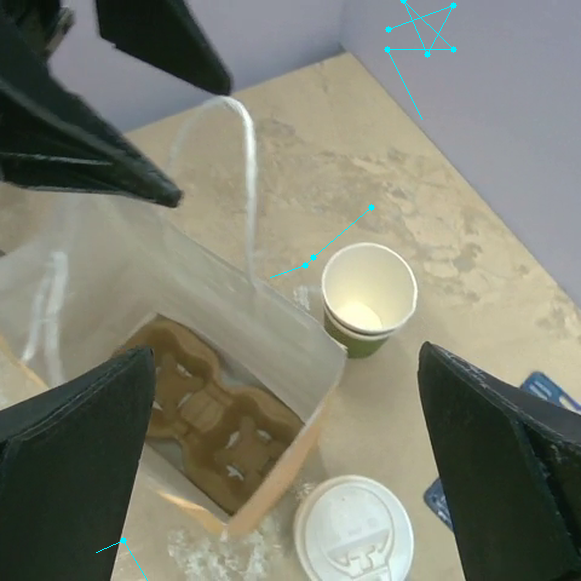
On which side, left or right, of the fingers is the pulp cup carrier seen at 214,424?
left
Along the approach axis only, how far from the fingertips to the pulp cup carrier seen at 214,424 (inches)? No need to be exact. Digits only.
5
